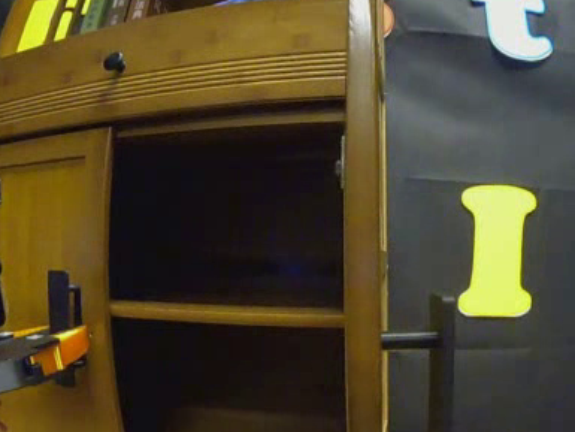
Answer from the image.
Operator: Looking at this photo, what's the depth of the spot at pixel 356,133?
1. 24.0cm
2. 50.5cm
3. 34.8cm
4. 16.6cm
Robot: 4
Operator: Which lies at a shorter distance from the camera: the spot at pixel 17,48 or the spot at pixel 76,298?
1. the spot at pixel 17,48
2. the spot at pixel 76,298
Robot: 2
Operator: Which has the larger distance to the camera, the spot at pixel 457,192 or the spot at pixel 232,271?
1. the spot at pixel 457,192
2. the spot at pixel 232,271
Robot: 1
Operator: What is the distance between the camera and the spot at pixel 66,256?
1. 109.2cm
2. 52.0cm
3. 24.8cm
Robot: 2
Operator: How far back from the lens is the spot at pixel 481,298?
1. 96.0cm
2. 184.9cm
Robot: 1
